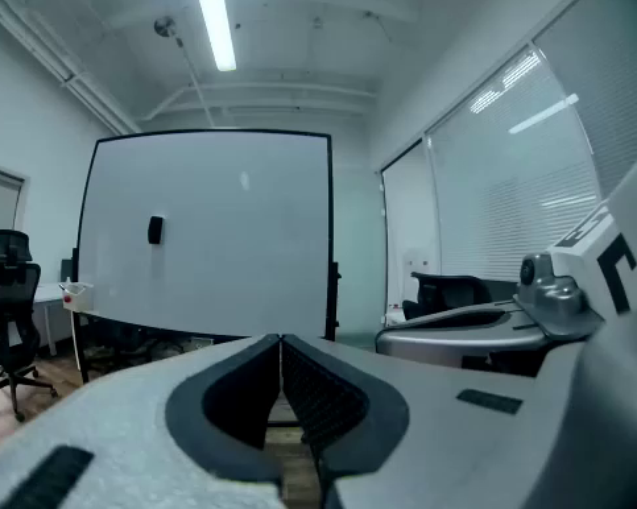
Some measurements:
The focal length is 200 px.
Depth difference? pixel <247, 120> vs. pixel <251, 75>. (Unit: meters)
Answer:
Approx. 0.46 metres.
How far into the scene is pixel <385, 73>, counting from the camera? (Unit: meters)
Answer:
Approx. 2.07 metres.
Farther one, pixel <449, 240> or pixel <259, 243>?
Answer:
Pixel <449, 240>.
Camera-to-pixel <363, 165> range? (Unit: meters)
Answer:
Approx. 2.69 metres.
i need the depth for pixel <251, 106>
(Unit: meters)
Answer:
Approx. 2.28 metres.
Please determine how far apart pixel <385, 73> and pixel <259, 243> are. (Unit: meters)
Answer:
Approx. 2.97 metres.
